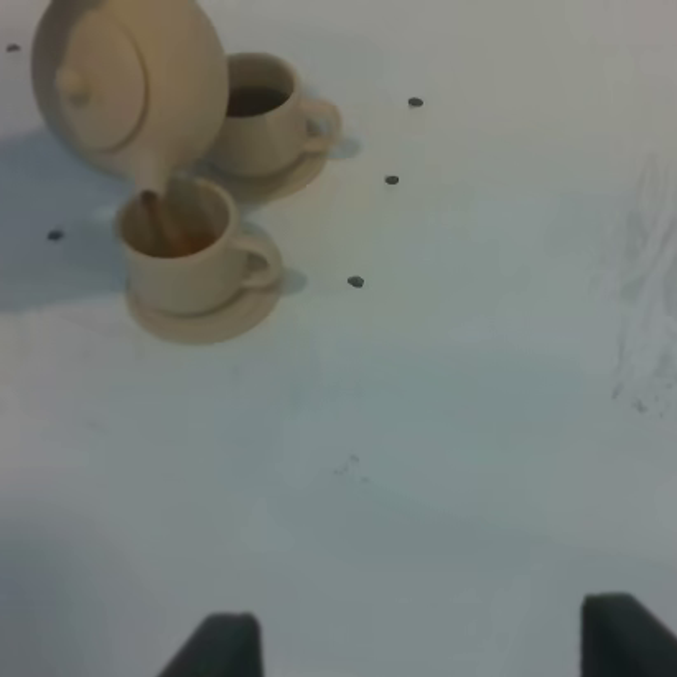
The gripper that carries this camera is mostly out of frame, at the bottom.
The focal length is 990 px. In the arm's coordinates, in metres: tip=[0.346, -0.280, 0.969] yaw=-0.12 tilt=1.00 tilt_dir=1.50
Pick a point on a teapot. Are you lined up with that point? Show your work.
Teapot: at (122, 74)
Where the gripper would land, going straight down: below the picture
Error right in the picture ~ -0.111 m
Error up in the picture ~ 0.288 m
Picture right, in the arm's axes = (cos(yaw), sin(yaw)) = (cos(-0.12), sin(-0.12)) = (0.993, -0.120)
Picture up, in the arm's axes = (-sin(yaw), cos(yaw)) = (0.120, 0.993)
Move = error right * picture right + error up * picture up = -0.111 * (0.993, -0.120) + 0.288 * (0.120, 0.993) = (-0.076, 0.299) m
Target = tip + move = (0.346, -0.280) + (-0.076, 0.299) = (0.270, 0.019) m
Distance to move = sqrt((-0.076)**2 + 0.299**2) = 0.309 m
Lined up (within 0.02 m)? 0.309 >= 0.02, so no
